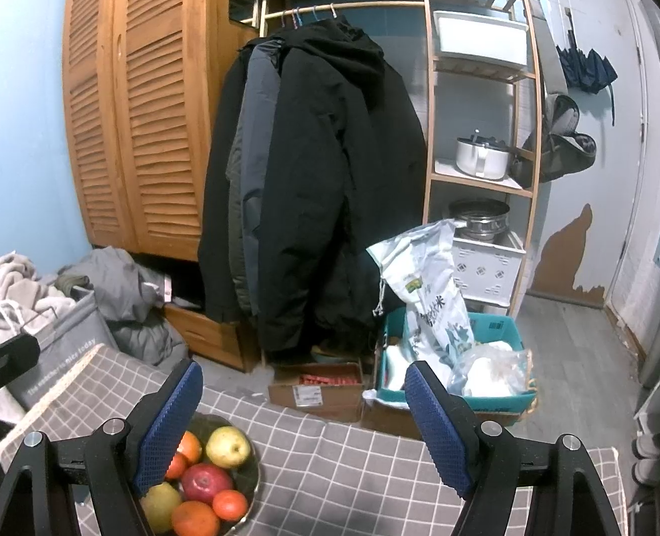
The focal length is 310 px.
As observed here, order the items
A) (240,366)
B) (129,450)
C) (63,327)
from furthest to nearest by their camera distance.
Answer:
1. (240,366)
2. (63,327)
3. (129,450)

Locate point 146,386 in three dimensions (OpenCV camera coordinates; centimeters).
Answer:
(-36.1, 23.4, 50.2)

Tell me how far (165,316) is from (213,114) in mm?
747

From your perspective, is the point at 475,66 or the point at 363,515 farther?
the point at 475,66

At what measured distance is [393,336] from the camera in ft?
2.44

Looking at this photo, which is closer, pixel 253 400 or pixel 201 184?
pixel 253 400

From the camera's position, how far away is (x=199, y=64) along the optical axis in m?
0.57

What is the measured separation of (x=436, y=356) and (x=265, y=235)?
44.1cm

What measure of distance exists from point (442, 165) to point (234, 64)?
2.013 feet

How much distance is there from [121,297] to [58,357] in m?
0.33

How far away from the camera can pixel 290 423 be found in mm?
454

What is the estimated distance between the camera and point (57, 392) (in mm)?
430

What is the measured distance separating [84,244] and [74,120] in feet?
1.78

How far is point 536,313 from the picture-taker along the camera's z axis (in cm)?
136.0

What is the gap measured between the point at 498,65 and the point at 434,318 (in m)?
0.63

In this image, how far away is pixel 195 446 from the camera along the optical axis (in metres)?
0.38

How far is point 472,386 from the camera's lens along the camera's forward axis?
56.1 centimetres

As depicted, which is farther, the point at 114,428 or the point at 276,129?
the point at 276,129

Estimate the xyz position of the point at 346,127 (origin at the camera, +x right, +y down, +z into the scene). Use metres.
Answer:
(0.039, -0.291, 0.592)

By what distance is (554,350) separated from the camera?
1.11 meters

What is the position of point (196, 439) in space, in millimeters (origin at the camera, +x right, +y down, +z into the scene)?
(-204, 268, 397)

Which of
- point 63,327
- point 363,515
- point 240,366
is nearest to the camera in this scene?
point 363,515

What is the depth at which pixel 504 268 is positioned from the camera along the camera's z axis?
0.71 metres
